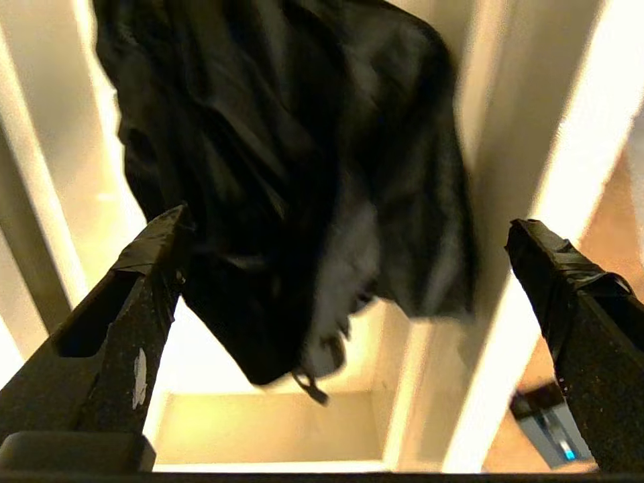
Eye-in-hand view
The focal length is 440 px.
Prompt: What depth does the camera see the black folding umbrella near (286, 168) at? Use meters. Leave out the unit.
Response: 0.181

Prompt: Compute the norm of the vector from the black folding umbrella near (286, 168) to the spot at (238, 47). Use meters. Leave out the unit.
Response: 0.051

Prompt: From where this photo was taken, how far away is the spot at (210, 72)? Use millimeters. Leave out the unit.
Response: 168

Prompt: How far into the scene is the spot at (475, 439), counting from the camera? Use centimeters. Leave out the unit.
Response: 21.9

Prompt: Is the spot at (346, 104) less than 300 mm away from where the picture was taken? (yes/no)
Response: yes

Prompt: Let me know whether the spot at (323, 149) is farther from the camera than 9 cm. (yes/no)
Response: yes

